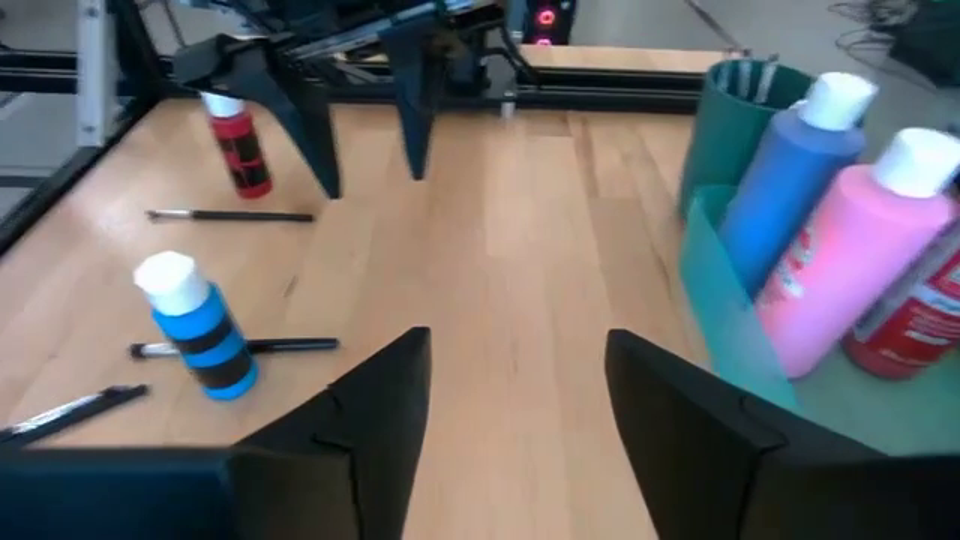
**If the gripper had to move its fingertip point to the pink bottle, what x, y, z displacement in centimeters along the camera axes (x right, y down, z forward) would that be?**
17.9, -4.3, 11.8

